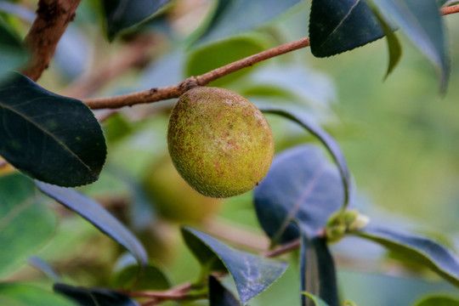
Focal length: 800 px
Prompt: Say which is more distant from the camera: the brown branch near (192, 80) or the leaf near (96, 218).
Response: leaf

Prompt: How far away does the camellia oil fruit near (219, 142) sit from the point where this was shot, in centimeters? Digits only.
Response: 22.4

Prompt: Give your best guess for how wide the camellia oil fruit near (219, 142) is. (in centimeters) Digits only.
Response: 3.3

